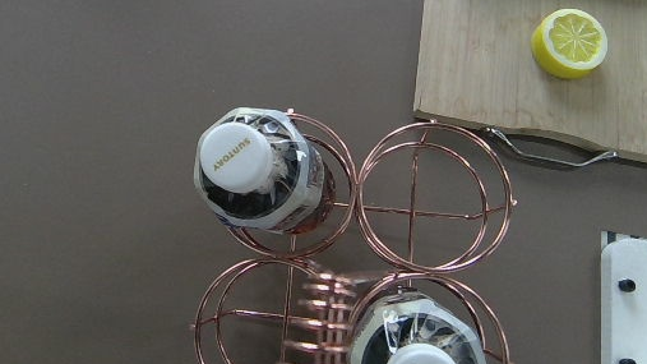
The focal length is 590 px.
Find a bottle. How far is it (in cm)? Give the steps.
Location: (259, 174)
Endpoints: (216, 213), (308, 141)
Size in pixels = √((308 − 216)² + (213 − 141)²) = 117 px
Physical size ≈ 6.6 cm
Depth = focal length × physical size ÷ size in pixels = 590 × 6.6 ÷ 117 = 33.3 cm
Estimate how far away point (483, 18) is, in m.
0.537
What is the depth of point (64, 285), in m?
0.458
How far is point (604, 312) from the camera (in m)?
0.471
